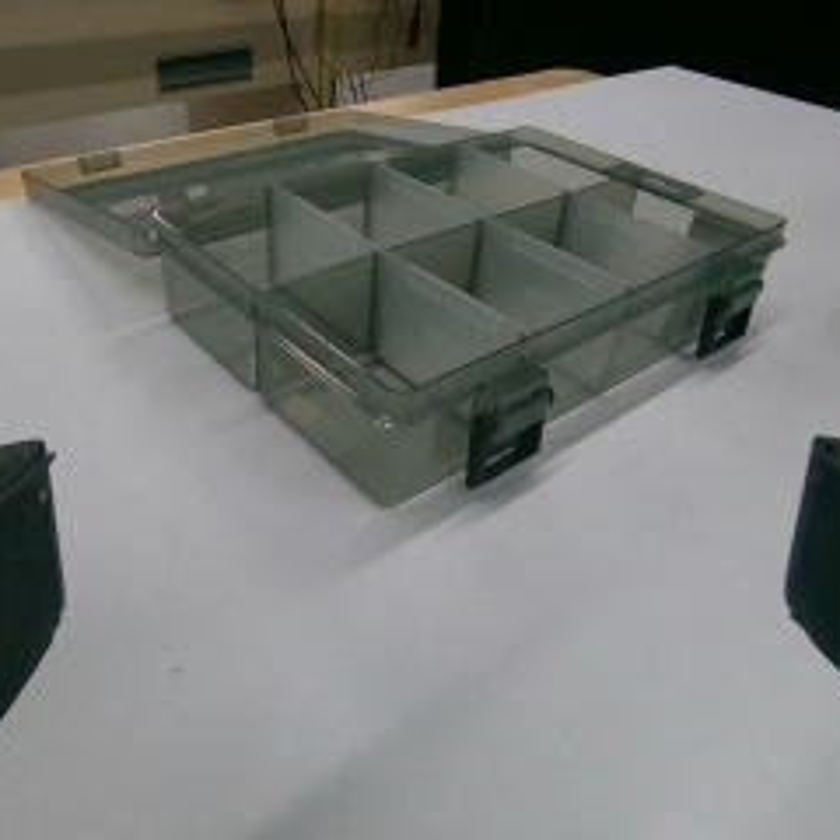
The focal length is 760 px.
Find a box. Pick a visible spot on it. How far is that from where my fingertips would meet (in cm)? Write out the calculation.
Where the fingertips would meet: pixel (408, 470), depth ≈ 11.4 cm
Box: pixel (411, 306), depth ≈ 24.0 cm
Forward = object depth - fingertip depth = 24.0 - 11.4 = 12.6 cm
Right of the fingertips ≈ 1.2 cm
Down from the fingertips ≈ -4.3 cm
Total distance = √(forward² + right² + down²) = √(12.6² + 1.2² + (-4.3)²) = 13.4 cm
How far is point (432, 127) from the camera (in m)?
0.452
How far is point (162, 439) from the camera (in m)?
0.231
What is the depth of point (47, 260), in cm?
31.6
